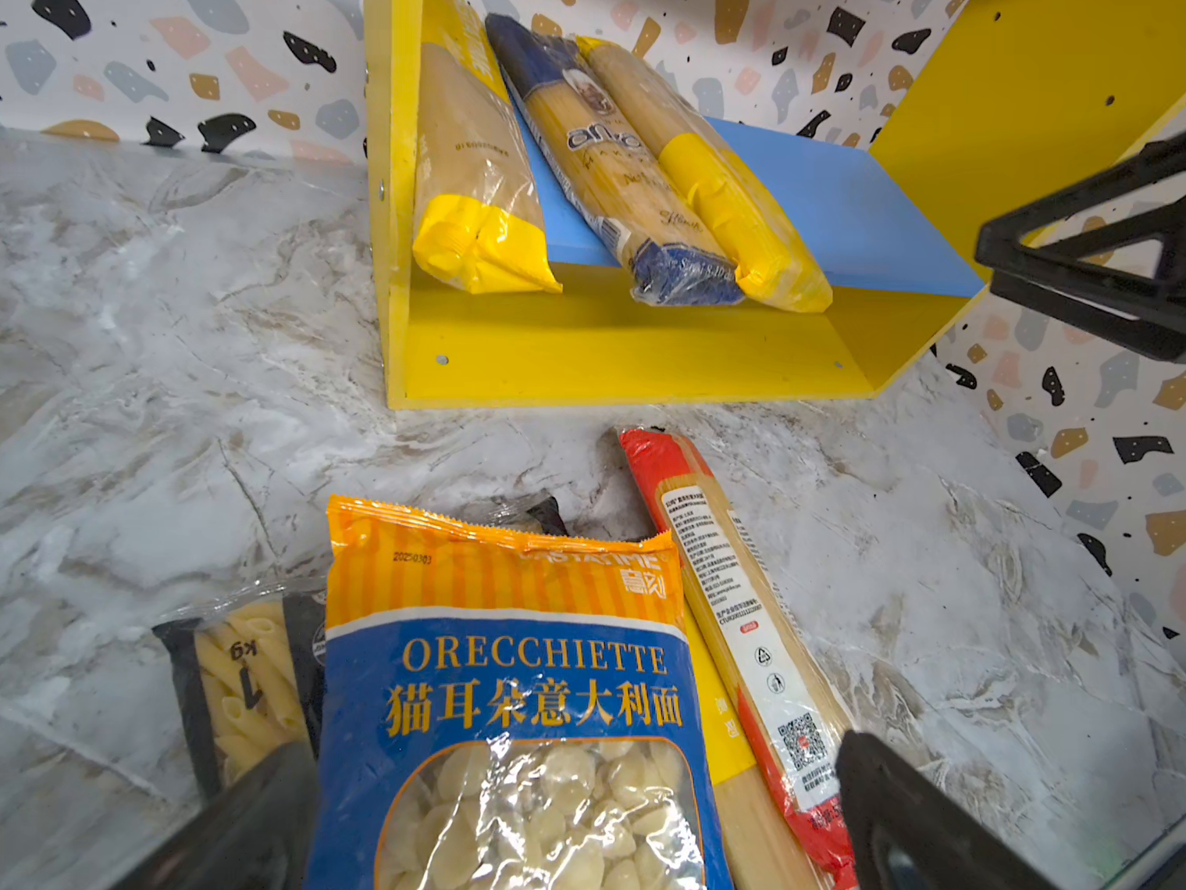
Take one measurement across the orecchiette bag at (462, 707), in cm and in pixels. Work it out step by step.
Actual span: about 15.7 cm
Edges: (325, 707), (697, 707)
Span in the image = 697 - 325 = 372 px
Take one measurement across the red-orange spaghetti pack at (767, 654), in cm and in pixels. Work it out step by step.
Actual span: about 5.5 cm
Edges: (721, 675), (799, 641)
Span in the image = sqrt((799 - 721)^2 + (675 - 641)^2) = 85 px
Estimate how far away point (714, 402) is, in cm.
50.1
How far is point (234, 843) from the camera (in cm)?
7.2
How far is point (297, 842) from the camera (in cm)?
8.7
